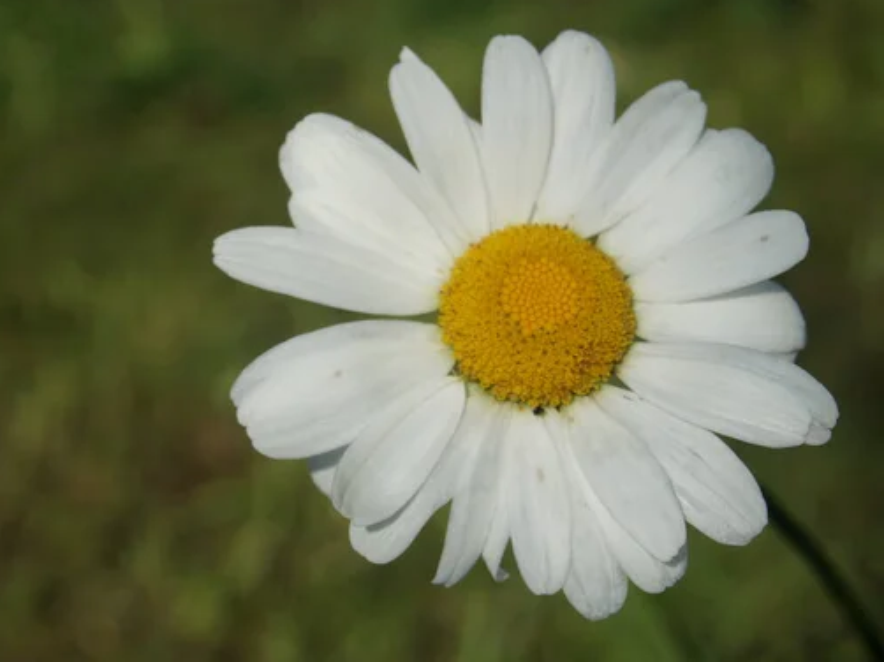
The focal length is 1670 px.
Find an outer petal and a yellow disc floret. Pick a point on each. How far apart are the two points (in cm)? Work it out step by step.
Outer petal: at (324, 272), depth ≈ 13.5 cm
Yellow disc floret: at (536, 316), depth ≈ 13.4 cm
Gap across the image ≈ 1.7 cm
Depth gap = 13.5 − 13.4 = 0.1 cm
Total distance = √(gap across the image² + depth gap²) = √(1.7² + 0.1²) = 1.7 cm
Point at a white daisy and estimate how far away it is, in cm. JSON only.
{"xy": [536, 323], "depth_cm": 13.4}
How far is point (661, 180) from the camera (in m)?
0.137
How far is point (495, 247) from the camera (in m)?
0.139
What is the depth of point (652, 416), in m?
0.133
